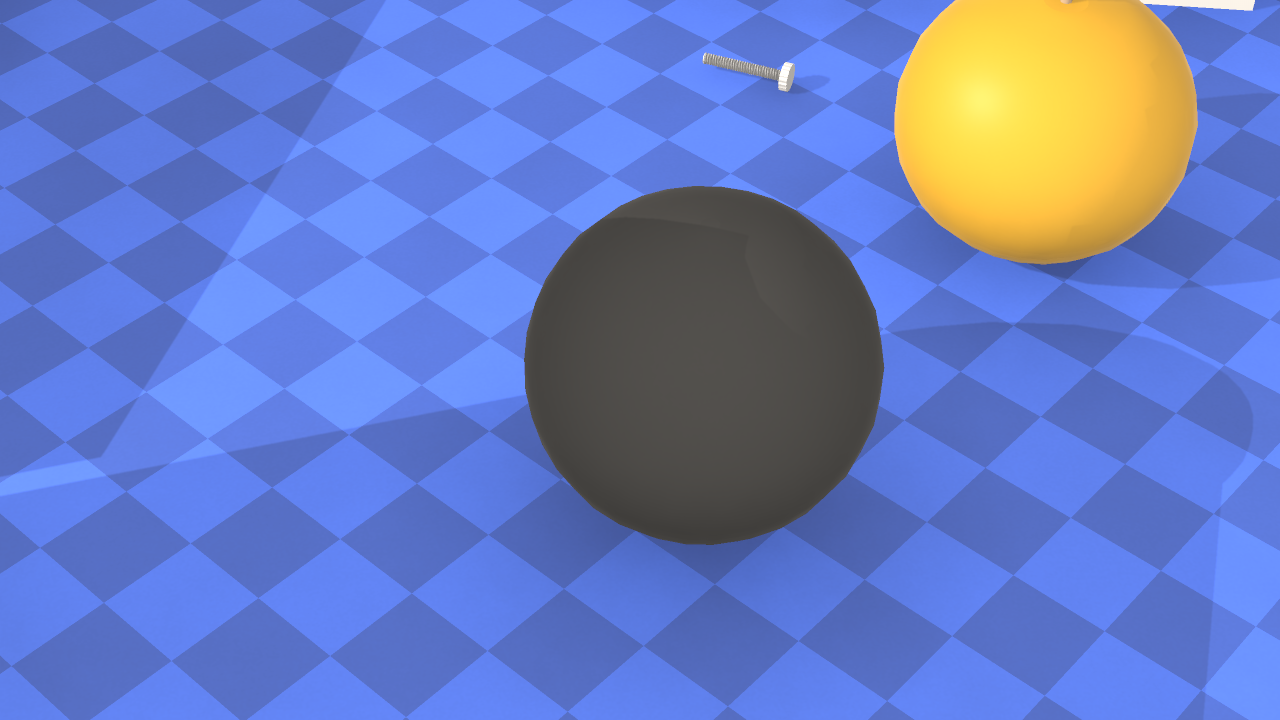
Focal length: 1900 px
How big is the depth gap between the bolt @ [755, 69] and the spot at [674, 386]?
6.2 inches
With the ball @ [703, 365] as zero, what's the depth of the spot at [103, 256]?
4.2 inches
What distance separates the spot at [607, 321] from the camera?
12.9 inches
When you look at this photo, can you tell me which of the two, the spot at [1037, 241] or the spot at [687, 369], is positioned farther away from the camera that took it?
The spot at [1037, 241]
From the camera's point of view, which is nearer: the spot at [83, 336] or the spot at [663, 323]?
The spot at [663, 323]
what's the real distance the ball @ [703, 365] to the bolt @ [755, 69]
6.9 inches
